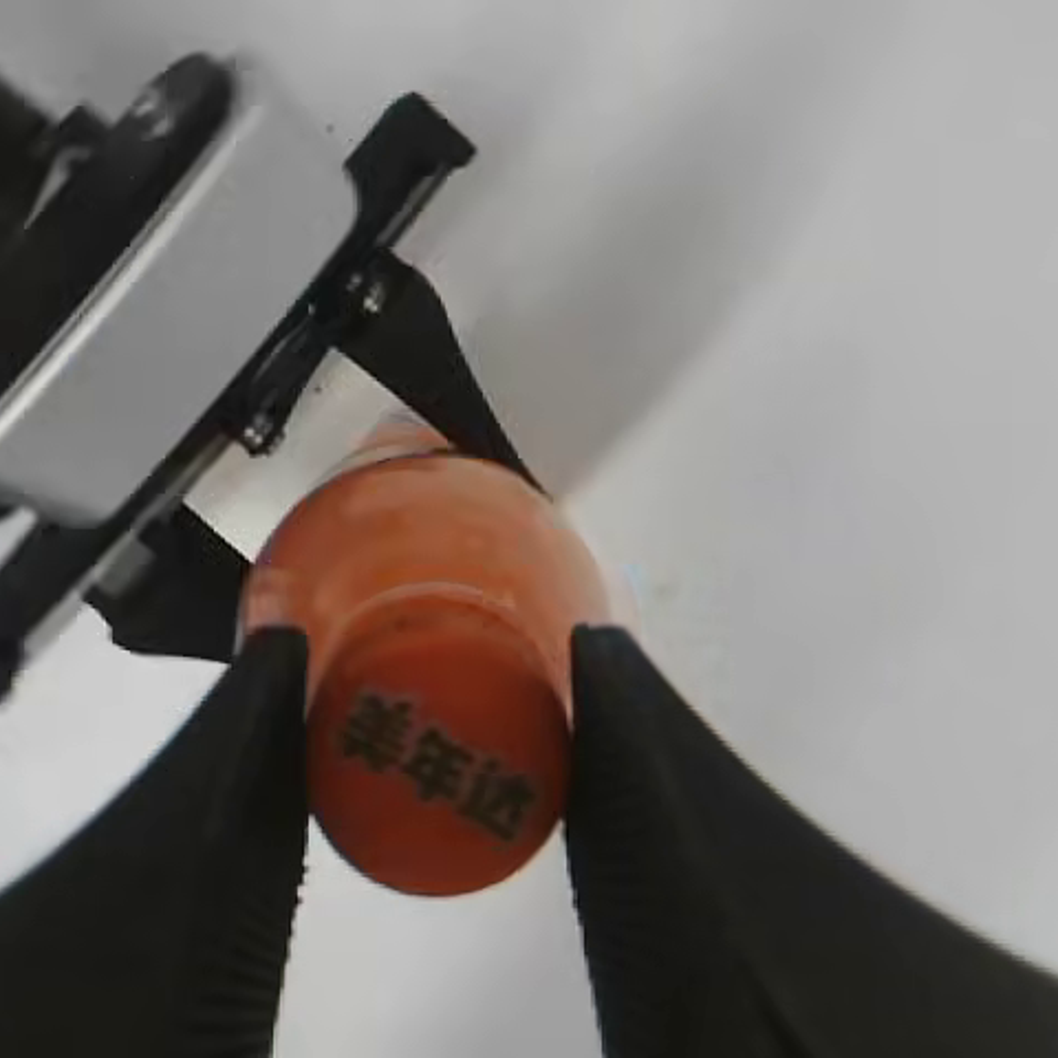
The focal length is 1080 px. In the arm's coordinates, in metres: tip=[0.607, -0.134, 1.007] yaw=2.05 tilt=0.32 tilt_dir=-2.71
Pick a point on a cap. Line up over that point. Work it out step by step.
Cap: at (435, 759)
Where the gripper would land: (441, 715)
Error right in the picture ~ -0.001 m
Error up in the picture ~ -0.002 m
Picture right, in the arm's axes = (cos(yaw), sin(yaw)) = (cos(2.05), sin(2.05)) = (-0.461, 0.887)
Picture up, in the arm's axes = (-sin(yaw), cos(yaw)) = (-0.887, -0.461)
Move = error right * picture right + error up * picture up = -0.001 * (-0.461, 0.887) + (-0.002) * (-0.887, -0.461) = (0.002, 0.000) m
Goal = tip + move = (0.607, -0.134) + (0.002, 0.000) = (0.609, -0.134) m
Distance to move = sqrt(0.002**2 + 0.000**2) = 0.002 m
Lined up already (within 0.02 m)? 0.002 < 0.02, so yes
